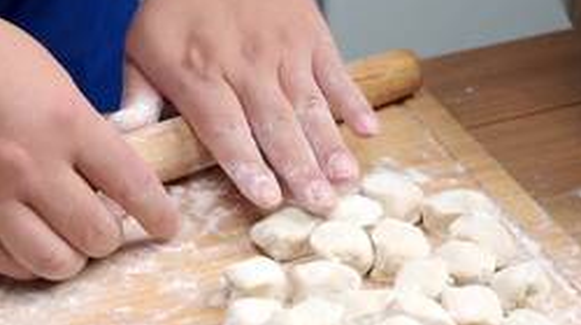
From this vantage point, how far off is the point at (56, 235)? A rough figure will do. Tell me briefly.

The distance between the lens and the point at (56, 235) is 118 centimeters.

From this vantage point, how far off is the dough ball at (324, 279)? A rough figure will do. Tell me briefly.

The distance between the lens and the dough ball at (324, 279) is 119 centimeters.

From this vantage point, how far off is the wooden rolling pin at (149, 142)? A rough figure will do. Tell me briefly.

The distance between the lens and the wooden rolling pin at (149, 142) is 126 centimeters.

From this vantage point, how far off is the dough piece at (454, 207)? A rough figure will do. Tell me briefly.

The distance between the lens and the dough piece at (454, 207) is 124 centimeters.

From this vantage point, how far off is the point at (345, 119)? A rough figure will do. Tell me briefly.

The distance between the lens and the point at (345, 119) is 130 centimeters.

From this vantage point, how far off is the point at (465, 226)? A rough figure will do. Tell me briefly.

The distance between the lens and the point at (465, 226) is 122 centimeters.

